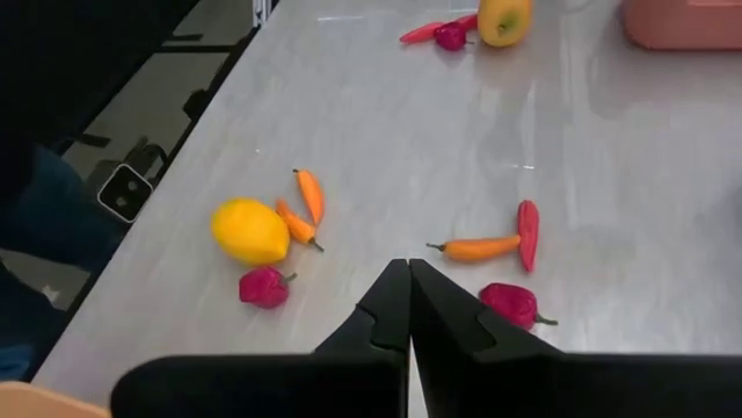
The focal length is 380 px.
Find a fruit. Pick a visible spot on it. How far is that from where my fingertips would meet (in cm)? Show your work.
Where the fingertips would meet: pixel (408, 275), depth: about 10.9 cm
Fruit: pixel (248, 226), depth: about 27.4 cm
Ahead = object depth - fingertip depth = 27.4 - 10.9 = 16.5 cm
Right of the fingertips: about -10.0 cm
Down from the fingertips: about -0.7 cm
Straight-line distance = sqrt(ahead^2 + right^2 + down^2) = sqrt(16.5^2 + (-10.0)^2 + (-0.7)^2) = 19.3 cm
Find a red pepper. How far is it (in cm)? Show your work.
Pixel: (511, 300)
Edge pixels: (489, 284), (543, 323)
Apparent span = sqrt((543 - 489)^2 + (323 - 284)^2) = 67 px
Real span: about 4.5 cm
Depth = focal length * real span / apparent span = 380 * 4.5 / 67 = 25.5 cm
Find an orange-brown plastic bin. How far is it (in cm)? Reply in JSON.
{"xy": [27, 401], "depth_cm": 19.5}
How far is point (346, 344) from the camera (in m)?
0.06
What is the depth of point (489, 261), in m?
0.28
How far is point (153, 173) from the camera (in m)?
0.37
